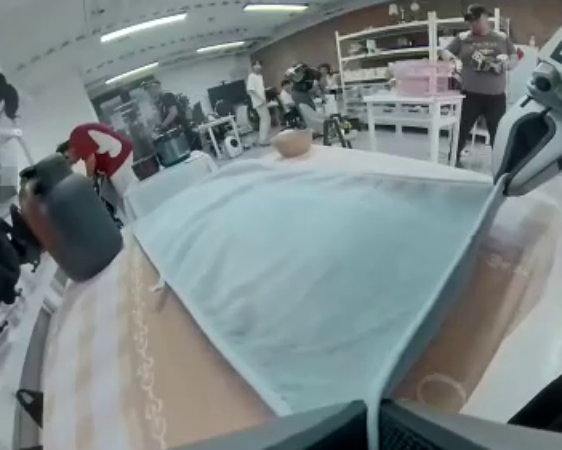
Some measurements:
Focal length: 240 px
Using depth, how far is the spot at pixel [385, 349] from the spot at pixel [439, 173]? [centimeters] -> 34.9 centimeters
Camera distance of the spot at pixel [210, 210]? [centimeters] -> 41.8 centimeters
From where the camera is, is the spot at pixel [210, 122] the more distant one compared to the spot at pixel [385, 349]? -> yes
